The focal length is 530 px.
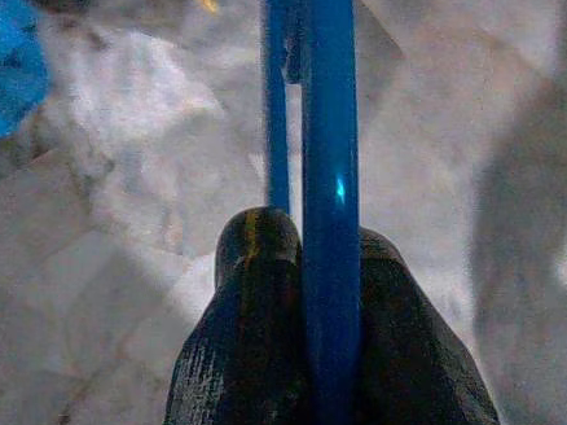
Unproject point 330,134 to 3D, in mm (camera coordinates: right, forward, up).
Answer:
(6, 64, 10)

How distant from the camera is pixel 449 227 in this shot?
0.73 metres

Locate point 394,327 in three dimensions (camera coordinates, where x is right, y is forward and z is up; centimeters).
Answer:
(1.3, 6.3, -1.4)

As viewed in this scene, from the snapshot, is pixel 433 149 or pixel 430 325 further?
pixel 433 149

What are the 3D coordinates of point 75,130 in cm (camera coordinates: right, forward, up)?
(-38.1, 95.2, 15.1)

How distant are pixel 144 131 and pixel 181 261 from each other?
25.3 cm

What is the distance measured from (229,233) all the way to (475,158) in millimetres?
731

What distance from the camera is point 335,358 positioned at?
0.202ft

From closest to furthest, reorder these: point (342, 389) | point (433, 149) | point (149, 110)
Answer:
point (342, 389), point (433, 149), point (149, 110)

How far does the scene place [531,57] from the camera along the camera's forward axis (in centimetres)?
80.9

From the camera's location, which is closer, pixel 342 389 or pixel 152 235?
pixel 342 389

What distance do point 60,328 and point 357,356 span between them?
0.86 meters

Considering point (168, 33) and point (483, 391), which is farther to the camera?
point (168, 33)

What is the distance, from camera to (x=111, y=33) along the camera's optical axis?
39.85 inches

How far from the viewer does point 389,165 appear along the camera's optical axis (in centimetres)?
77.9

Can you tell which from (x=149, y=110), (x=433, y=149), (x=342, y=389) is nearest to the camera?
(x=342, y=389)

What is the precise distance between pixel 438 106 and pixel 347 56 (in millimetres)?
780

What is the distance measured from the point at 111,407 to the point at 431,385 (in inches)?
31.58

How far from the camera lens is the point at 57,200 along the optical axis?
909 millimetres

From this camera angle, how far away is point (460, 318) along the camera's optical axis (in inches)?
27.03

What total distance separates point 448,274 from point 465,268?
0.02 meters

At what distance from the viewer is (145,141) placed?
0.90m

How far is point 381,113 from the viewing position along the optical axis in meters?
0.81
